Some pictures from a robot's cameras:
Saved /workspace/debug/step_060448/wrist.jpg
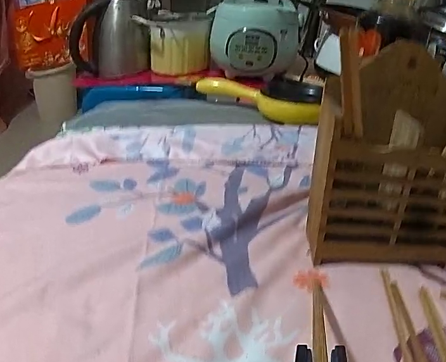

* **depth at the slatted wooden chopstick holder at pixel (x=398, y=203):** 304 millimetres.
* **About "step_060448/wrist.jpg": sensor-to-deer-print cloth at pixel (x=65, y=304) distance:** 282 millimetres.
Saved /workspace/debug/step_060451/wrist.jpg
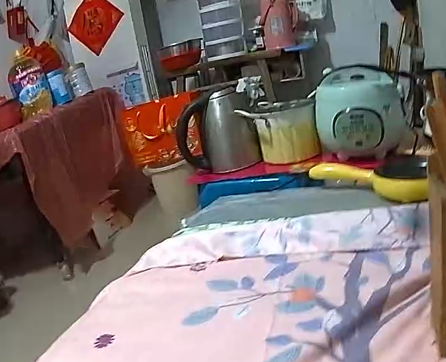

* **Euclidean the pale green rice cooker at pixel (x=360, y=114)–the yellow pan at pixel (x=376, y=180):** 234 millimetres.
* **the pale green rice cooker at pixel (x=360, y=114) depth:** 826 millimetres.
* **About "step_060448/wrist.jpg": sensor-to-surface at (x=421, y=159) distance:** 282 millimetres.
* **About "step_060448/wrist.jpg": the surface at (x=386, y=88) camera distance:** 318 millimetres.
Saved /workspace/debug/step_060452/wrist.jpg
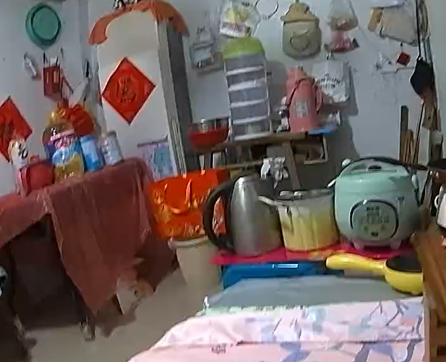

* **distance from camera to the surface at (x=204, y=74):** 2662 millimetres.
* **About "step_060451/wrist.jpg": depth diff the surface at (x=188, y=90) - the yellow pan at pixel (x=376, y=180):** 1619 millimetres.
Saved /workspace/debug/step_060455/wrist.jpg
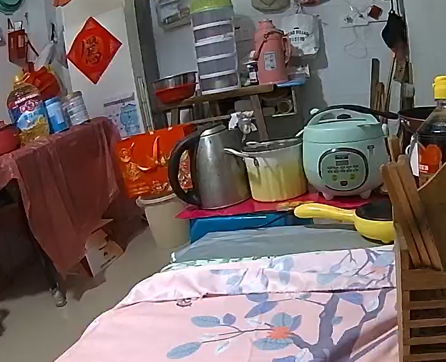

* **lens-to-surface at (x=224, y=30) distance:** 2096 millimetres.
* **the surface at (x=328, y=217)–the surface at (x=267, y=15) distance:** 1906 millimetres.
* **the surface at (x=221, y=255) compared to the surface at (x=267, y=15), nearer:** The surface at (x=221, y=255).
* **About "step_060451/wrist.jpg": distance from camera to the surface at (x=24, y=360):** 1252 millimetres.
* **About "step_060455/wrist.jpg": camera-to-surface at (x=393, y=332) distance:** 354 millimetres.
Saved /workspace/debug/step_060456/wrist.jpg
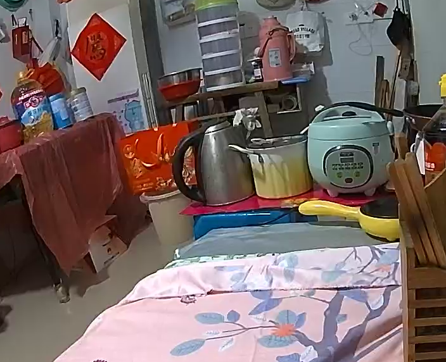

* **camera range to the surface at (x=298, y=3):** 2245 millimetres.
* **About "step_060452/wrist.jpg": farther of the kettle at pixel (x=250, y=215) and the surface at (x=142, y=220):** The surface at (x=142, y=220).
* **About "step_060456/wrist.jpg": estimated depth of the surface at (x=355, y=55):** 2243 millimetres.
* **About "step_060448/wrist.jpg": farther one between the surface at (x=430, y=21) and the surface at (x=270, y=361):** The surface at (x=430, y=21).
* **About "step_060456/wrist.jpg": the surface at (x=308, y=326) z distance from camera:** 400 millimetres.
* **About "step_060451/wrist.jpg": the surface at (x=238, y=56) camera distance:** 2061 millimetres.
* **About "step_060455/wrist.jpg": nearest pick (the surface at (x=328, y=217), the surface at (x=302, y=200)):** The surface at (x=328, y=217).
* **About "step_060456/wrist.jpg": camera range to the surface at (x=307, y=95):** 2339 millimetres.
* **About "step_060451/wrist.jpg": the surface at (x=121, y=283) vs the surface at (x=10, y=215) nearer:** The surface at (x=121, y=283).
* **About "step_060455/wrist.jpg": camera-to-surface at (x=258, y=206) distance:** 1001 millimetres.
